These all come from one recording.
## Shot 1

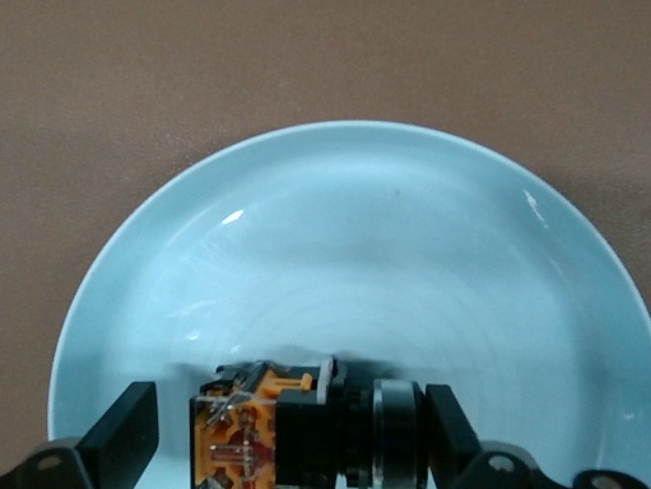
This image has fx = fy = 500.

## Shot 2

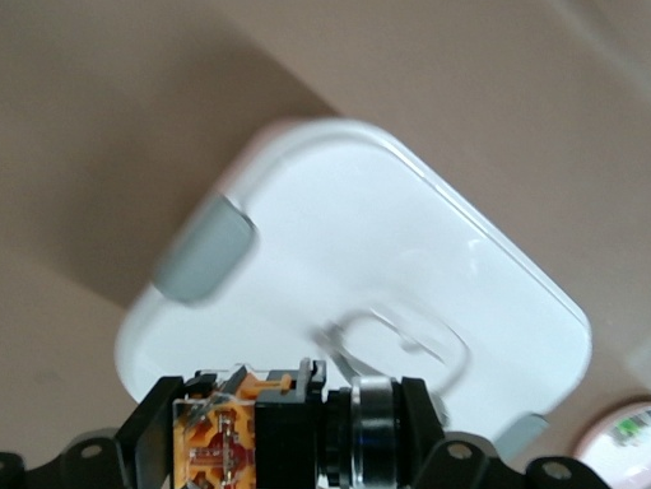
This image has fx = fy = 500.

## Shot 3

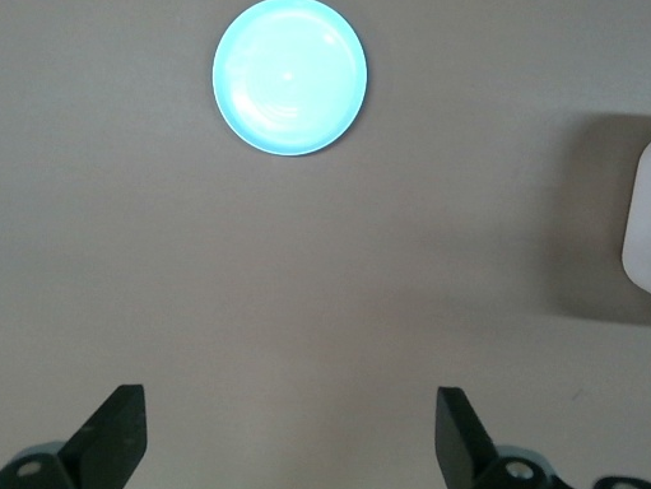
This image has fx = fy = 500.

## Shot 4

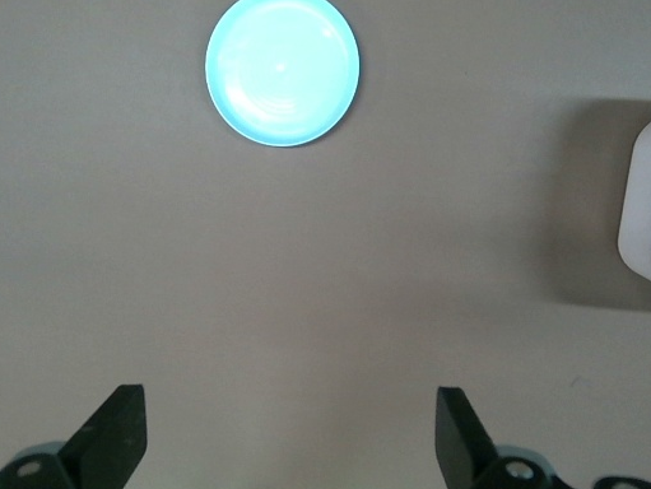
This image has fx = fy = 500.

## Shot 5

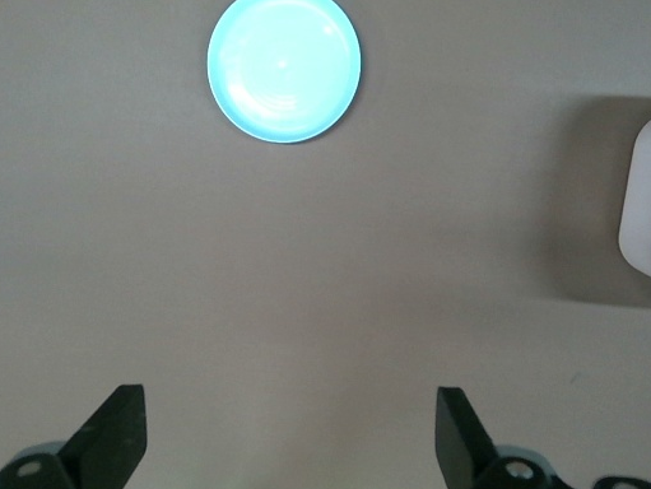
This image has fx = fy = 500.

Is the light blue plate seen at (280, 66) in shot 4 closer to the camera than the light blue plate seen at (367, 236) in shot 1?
no
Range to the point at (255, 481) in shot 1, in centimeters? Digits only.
13.7
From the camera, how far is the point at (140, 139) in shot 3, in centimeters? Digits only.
62.0
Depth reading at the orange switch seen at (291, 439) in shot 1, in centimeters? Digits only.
13.4
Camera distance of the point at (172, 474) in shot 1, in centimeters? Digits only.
16.3
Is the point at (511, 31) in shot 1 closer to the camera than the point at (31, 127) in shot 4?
yes
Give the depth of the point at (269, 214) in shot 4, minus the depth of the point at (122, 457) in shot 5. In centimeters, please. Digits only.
49.6
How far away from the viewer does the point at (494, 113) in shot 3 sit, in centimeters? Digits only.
59.6
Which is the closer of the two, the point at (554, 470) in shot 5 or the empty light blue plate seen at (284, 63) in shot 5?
empty light blue plate seen at (284, 63) in shot 5
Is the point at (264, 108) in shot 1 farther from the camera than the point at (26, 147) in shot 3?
no
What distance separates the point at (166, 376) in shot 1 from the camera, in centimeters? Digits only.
16.0
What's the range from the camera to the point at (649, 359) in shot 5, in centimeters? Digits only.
64.6
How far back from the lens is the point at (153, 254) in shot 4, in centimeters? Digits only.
65.0
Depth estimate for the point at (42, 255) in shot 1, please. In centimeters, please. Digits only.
16.6
